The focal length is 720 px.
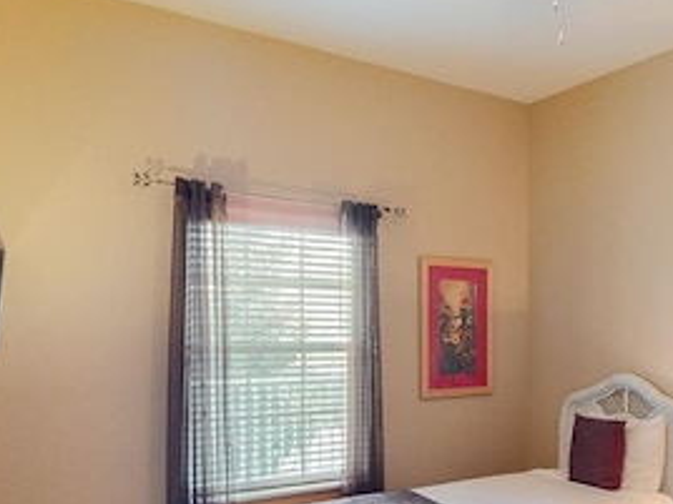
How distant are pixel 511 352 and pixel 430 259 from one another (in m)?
0.89

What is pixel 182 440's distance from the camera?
12.1 ft

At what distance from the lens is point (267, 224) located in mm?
4059

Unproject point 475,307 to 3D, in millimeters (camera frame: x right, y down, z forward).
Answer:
(920, 365, 4616)

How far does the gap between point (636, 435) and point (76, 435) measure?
9.15 feet

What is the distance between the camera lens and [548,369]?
4.58 metres

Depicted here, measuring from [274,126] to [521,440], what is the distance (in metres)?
2.54

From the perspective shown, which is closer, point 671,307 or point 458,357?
point 671,307

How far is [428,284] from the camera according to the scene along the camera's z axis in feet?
14.7

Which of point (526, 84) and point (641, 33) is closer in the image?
point (641, 33)

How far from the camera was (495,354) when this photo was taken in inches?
184

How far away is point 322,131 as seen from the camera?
4288 millimetres

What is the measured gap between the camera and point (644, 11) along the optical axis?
11.3 ft

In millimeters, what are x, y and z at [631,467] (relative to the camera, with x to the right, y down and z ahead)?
(1576, 1157, 3538)

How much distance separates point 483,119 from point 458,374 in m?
1.70

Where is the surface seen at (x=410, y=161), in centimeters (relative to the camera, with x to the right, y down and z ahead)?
(48, -54, 452)

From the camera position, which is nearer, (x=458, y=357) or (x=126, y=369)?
(x=126, y=369)

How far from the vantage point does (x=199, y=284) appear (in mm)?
3812

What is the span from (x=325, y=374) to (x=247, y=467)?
66 cm

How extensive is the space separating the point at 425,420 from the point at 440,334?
0.54 meters

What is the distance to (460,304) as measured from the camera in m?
4.56
